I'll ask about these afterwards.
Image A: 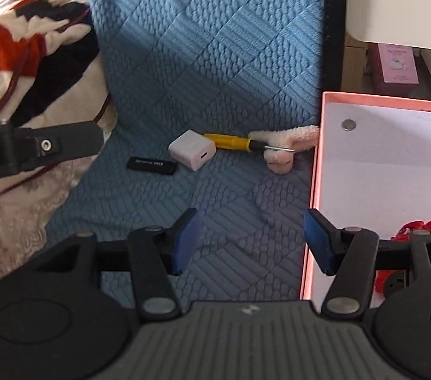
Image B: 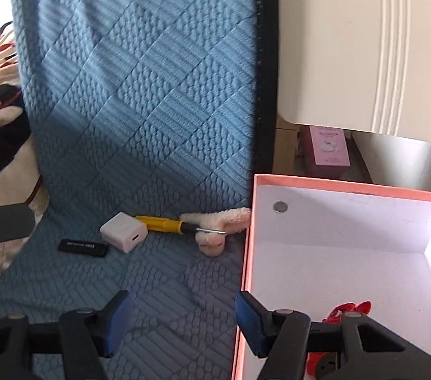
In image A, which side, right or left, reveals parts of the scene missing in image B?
left
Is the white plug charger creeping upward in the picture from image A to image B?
no
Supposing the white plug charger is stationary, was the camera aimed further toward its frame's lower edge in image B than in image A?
no
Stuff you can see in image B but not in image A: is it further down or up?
up
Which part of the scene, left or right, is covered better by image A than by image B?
left
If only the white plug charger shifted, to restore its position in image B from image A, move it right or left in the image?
left
